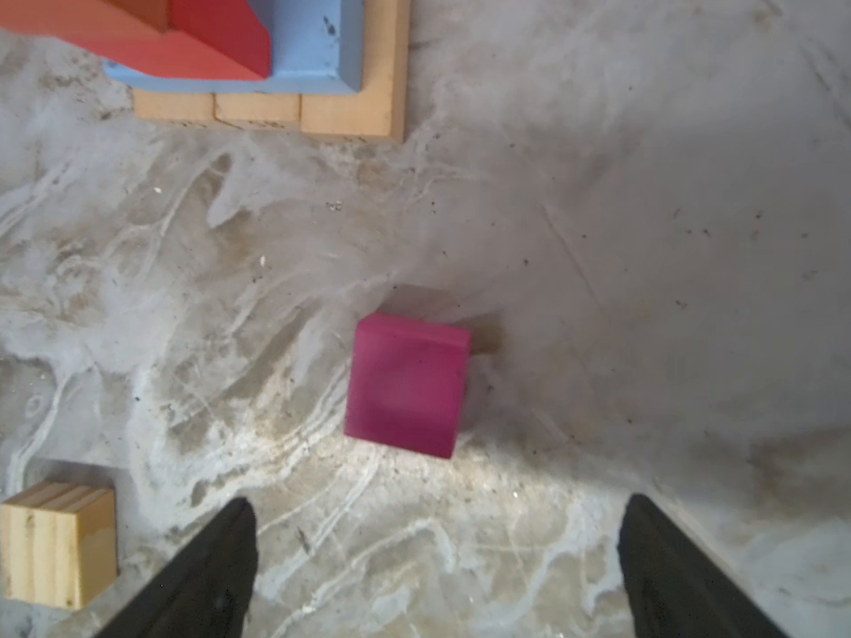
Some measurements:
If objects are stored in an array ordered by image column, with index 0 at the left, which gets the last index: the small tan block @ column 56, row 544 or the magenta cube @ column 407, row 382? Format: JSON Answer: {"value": "the magenta cube"}
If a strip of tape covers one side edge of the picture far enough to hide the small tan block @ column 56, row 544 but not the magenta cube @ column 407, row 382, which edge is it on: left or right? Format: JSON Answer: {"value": "left"}
